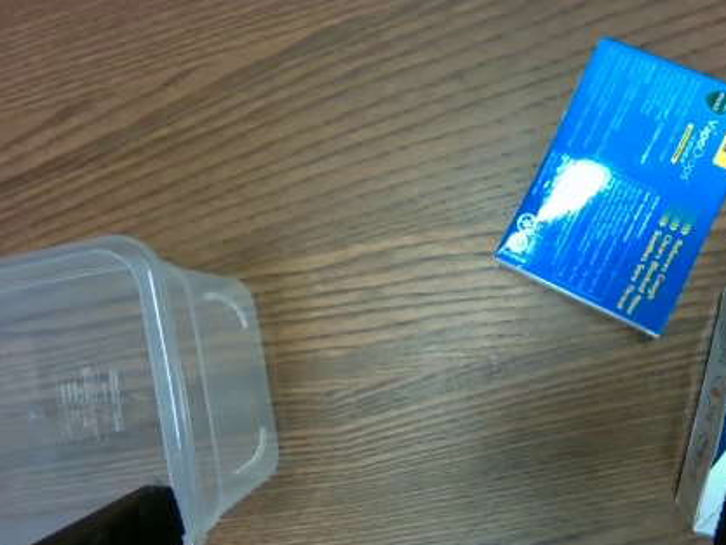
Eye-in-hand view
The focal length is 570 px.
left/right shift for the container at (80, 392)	0.210 m to the left
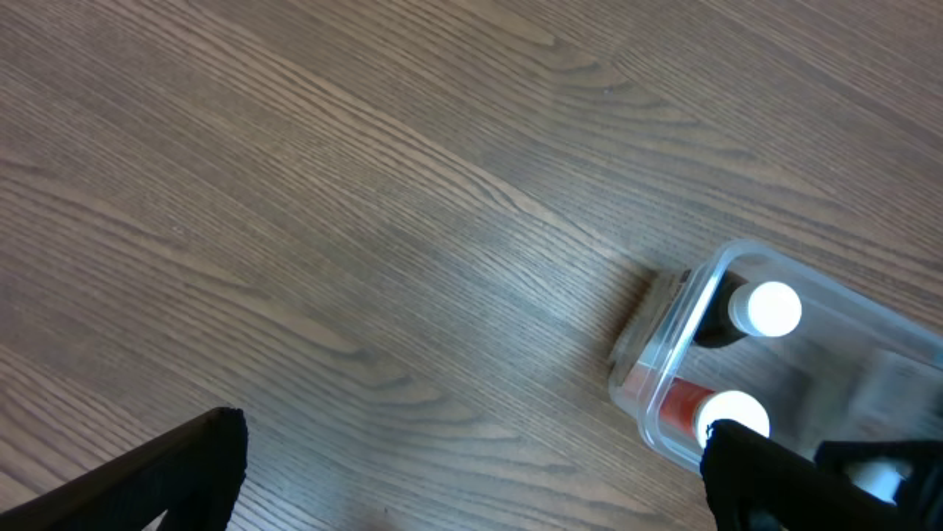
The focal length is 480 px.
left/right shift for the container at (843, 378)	0.290 m to the right
